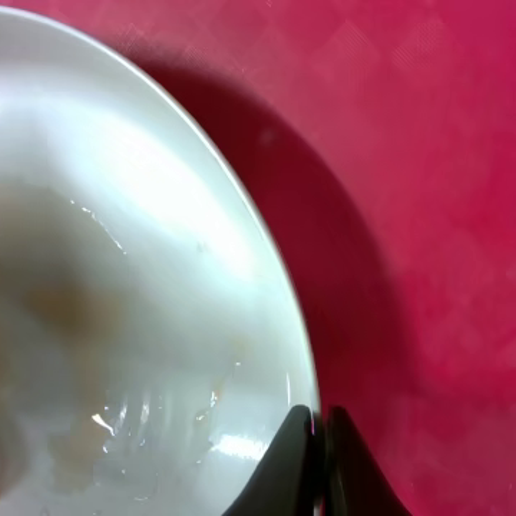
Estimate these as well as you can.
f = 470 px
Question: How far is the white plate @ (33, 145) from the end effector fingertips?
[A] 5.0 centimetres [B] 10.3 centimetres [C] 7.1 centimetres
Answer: B

